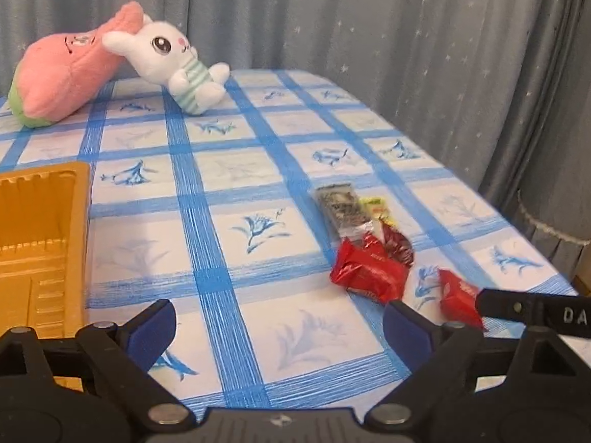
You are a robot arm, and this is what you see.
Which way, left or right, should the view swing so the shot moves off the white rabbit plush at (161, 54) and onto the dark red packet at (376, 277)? right
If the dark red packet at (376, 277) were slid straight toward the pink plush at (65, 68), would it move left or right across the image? left
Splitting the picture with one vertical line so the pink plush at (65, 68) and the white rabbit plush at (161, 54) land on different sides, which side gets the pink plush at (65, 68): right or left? left
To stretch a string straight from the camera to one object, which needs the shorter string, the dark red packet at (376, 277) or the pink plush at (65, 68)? the dark red packet
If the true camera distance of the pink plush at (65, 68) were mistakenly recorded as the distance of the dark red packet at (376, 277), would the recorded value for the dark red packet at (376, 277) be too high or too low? too high
